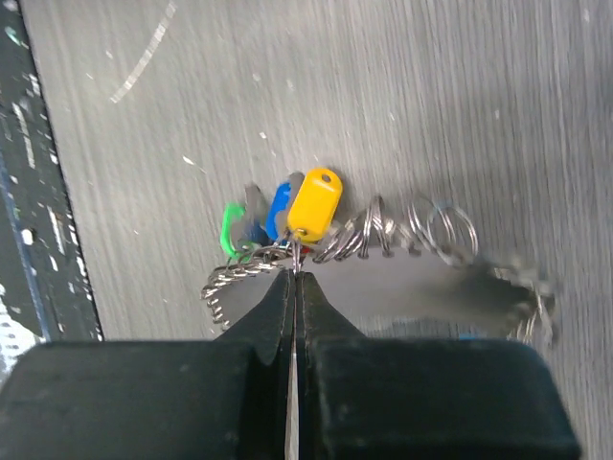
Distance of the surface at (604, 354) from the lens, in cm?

19.8cm

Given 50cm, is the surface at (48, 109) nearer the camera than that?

yes

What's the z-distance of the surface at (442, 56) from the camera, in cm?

19.5cm

